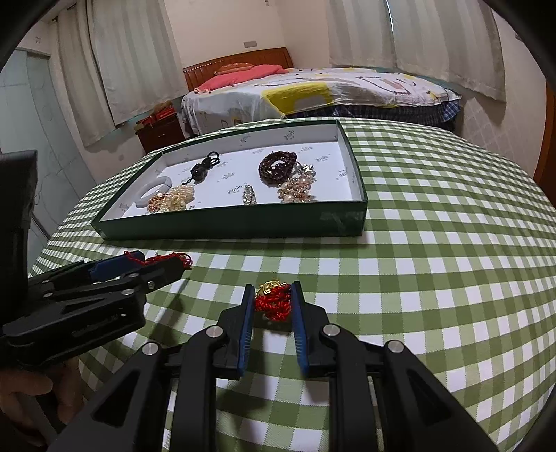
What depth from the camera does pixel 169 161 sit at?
1.192 feet

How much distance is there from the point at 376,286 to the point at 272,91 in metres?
0.56

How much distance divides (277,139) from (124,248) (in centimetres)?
26.8

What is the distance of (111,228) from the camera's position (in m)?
0.21

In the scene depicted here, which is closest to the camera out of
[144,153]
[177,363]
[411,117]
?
[177,363]

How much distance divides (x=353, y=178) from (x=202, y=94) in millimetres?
1878

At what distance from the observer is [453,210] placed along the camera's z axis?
0.15 metres

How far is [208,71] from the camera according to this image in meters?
1.78

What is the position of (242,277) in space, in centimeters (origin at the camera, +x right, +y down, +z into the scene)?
(-2.1, 2.9, 15.3)

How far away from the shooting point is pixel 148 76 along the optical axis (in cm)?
148.8

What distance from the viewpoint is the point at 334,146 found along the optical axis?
0.914ft

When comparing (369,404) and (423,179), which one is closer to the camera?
(369,404)

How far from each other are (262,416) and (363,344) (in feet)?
0.22

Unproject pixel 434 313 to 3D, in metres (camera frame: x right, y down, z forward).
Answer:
(0.105, 0.048, 0.100)

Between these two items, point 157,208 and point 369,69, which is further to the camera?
point 369,69

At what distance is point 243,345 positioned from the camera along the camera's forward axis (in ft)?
0.24

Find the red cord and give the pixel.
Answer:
(186, 260)

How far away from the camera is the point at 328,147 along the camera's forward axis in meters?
0.28
